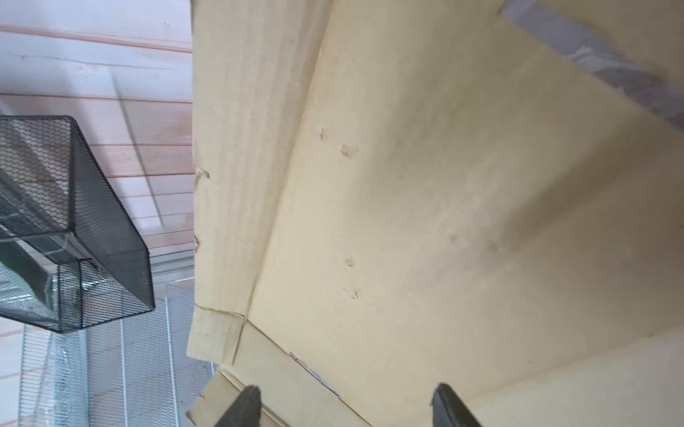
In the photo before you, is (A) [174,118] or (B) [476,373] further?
(A) [174,118]

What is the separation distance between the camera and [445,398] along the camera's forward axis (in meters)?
0.080

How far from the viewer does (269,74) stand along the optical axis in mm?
114

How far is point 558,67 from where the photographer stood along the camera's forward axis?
0.081 metres

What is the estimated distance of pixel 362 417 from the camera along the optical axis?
0.264m

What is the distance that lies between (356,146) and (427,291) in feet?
0.265

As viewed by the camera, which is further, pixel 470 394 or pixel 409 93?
pixel 470 394

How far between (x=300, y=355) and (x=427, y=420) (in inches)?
4.57

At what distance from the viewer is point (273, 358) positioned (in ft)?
0.917

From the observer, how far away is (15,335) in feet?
1.820

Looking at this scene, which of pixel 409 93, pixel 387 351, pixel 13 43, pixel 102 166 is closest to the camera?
pixel 409 93

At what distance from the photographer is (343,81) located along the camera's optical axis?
11.2cm

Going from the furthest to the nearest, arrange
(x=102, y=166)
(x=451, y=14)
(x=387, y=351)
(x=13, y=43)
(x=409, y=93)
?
1. (x=102, y=166)
2. (x=13, y=43)
3. (x=387, y=351)
4. (x=409, y=93)
5. (x=451, y=14)

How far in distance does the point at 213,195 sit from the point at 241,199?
1.4 centimetres

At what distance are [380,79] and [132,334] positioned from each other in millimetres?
714

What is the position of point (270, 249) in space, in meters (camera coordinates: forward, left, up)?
(0.196, 0.046, -0.022)

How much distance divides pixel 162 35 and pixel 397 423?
0.381 meters

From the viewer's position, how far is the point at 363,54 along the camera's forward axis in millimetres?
102

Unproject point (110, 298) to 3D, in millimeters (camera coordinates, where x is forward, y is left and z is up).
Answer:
(505, 385, -134)

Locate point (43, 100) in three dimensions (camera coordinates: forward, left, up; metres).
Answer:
(0.317, 0.303, 0.107)

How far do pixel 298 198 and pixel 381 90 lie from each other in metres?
0.070

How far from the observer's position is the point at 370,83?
4.24 inches

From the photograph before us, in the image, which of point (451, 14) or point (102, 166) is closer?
point (451, 14)
